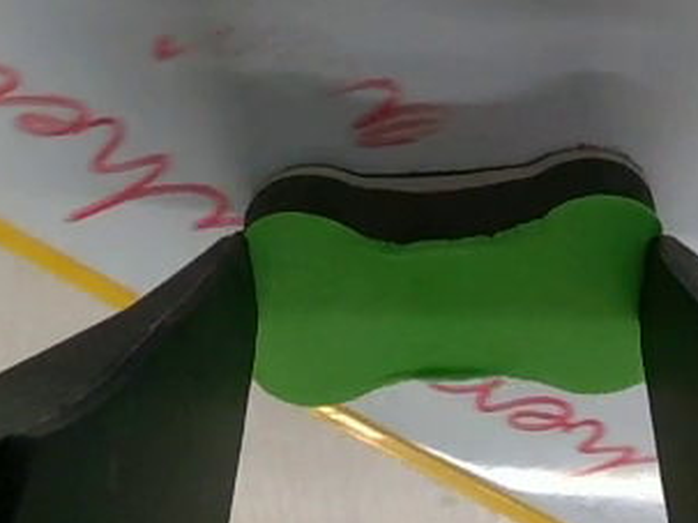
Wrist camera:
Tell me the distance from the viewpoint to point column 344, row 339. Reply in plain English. Maybe 15.8 centimetres.
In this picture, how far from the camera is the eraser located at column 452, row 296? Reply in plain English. Estimated at 15.2 centimetres.
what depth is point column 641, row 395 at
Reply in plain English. Approximately 18.6 centimetres.
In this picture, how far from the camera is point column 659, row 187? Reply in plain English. The camera is 15.4 centimetres from point column 659, row 187.
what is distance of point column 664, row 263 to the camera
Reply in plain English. I'd say 13.0 centimetres.
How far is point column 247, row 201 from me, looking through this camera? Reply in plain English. Approximately 17.0 centimetres.
